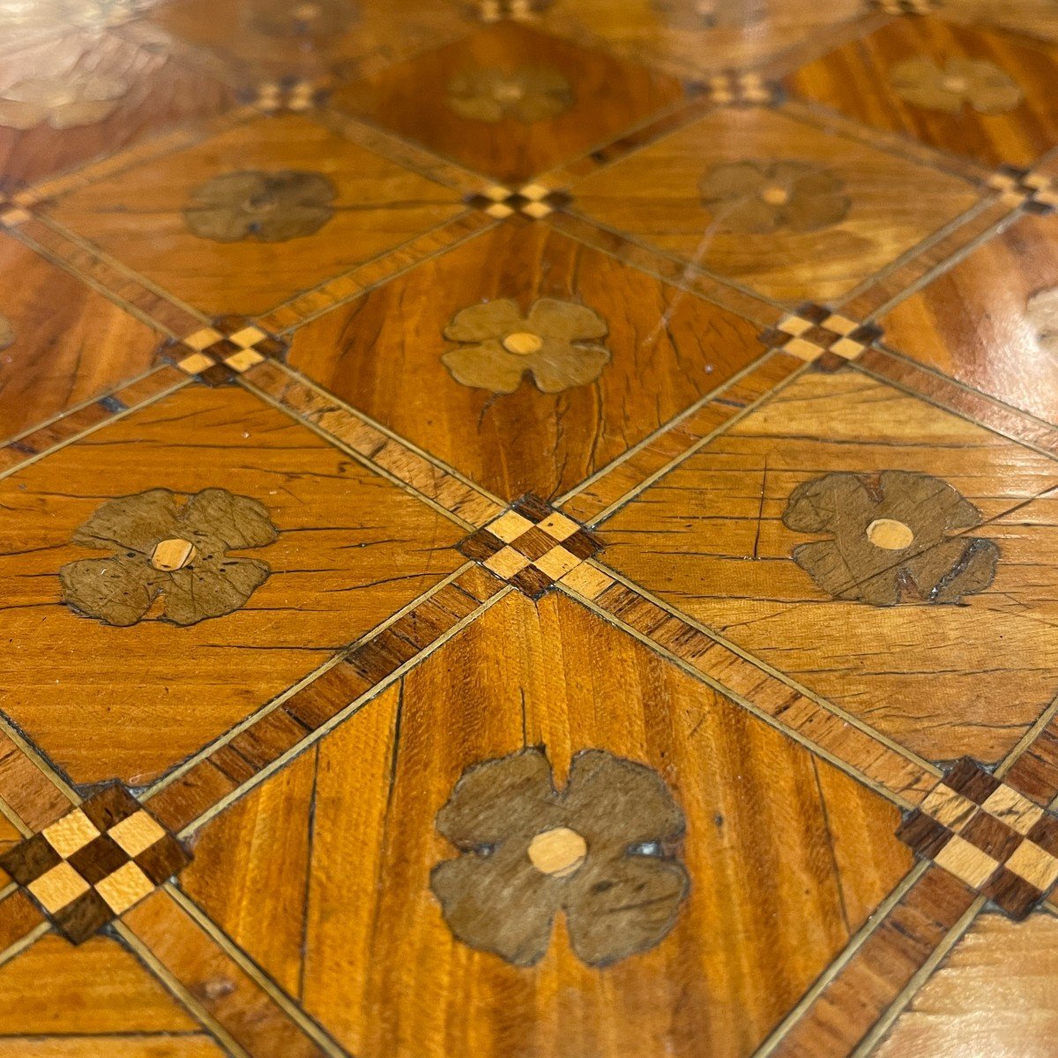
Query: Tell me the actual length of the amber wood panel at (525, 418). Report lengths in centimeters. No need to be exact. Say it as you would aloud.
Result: ten centimetres
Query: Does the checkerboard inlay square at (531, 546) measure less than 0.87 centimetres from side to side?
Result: no
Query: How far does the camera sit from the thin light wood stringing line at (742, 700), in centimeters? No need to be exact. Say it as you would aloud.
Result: twenty-nine centimetres
